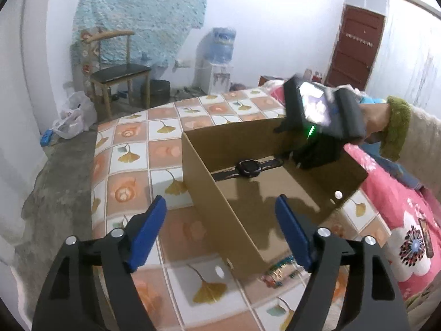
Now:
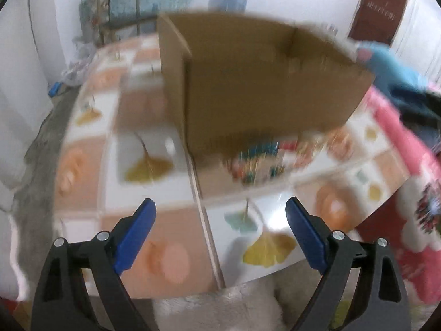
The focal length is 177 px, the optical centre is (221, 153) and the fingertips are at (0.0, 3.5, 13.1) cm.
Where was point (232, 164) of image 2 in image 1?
[265, 278]
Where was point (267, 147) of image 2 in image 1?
[286, 258]
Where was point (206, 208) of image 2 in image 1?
[255, 309]
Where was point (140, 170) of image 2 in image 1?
[204, 294]
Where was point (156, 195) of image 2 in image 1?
[220, 308]
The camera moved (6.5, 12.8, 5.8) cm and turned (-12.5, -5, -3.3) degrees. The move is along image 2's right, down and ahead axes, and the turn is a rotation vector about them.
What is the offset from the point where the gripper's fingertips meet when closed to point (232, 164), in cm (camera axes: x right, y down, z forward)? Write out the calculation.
In image 1: (265, 278)
Lens distortion: too large to triangulate
Estimated depth ≈ 18.2 cm
Right of the camera = (x - centre x) · depth / focal length = (232 - 221) · 18.2 / 177 = 1.1 cm
Down from the camera = (y - centre y) · depth / focal length = (164 - 153) · 18.2 / 177 = 1.1 cm
From the fingertips = (right, down, depth) - fingertips = (1.1, 1.1, 18.2) - (0.0, 3.5, 13.1) = (1.1, -2.4, 5.1) cm
If I closed now, would that point be between the fingertips? no
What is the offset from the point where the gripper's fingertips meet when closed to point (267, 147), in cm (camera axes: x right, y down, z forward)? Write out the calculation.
In image 1: (286, 258)
Lens distortion: too large to triangulate
Estimated depth ≈ 20.2 cm
Right of the camera ≈ 5.5 cm
Down from the camera ≈ -0.7 cm
From the fingertips = (right, down, depth) - fingertips = (5.5, -0.7, 20.2) - (0.0, 3.5, 13.1) = (5.5, -4.2, 7.1) cm
If I closed now, would that point be between the fingertips? no
